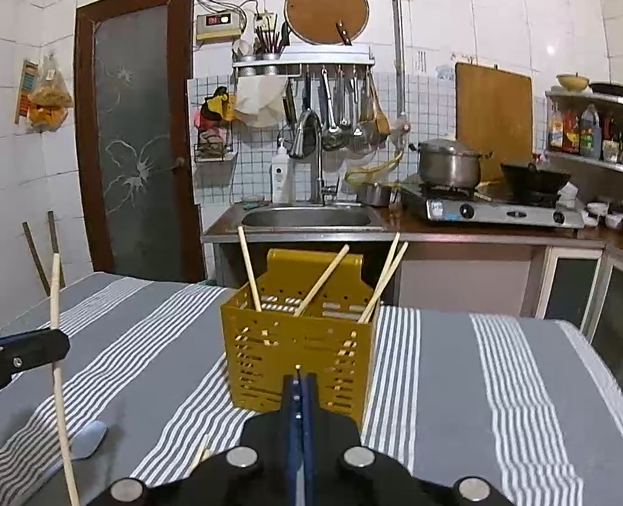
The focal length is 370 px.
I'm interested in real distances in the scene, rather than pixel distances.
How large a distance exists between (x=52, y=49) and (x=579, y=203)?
2906 mm

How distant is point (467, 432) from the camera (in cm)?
33.9

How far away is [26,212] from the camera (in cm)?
145.8

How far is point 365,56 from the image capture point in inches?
56.18

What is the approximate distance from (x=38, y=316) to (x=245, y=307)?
0.465 metres

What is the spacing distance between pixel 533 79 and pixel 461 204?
101.8cm

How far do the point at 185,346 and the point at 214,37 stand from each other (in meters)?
1.455

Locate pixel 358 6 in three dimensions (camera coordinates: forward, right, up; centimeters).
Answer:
(140.2, 22.0, 112.0)

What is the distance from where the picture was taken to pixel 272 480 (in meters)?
0.070

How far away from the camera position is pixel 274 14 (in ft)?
4.647

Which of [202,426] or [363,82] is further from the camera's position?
[363,82]

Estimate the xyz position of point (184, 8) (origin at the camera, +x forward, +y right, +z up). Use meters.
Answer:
(1.391, -0.569, 1.160)

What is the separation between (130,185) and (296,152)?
36.44 inches

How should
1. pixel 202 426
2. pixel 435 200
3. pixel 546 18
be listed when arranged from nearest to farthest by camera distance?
pixel 202 426, pixel 435 200, pixel 546 18

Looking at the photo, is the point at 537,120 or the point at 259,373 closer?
the point at 259,373

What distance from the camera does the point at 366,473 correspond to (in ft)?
0.226

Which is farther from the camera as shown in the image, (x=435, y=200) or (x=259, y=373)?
(x=435, y=200)

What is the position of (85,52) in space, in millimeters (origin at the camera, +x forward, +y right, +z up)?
(1427, -1115, 1051)

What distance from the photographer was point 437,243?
120.3 centimetres

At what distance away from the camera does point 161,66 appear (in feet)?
4.893

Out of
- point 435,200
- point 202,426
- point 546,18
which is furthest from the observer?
point 546,18

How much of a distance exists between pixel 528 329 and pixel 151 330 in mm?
619

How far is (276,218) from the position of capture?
55.33 inches
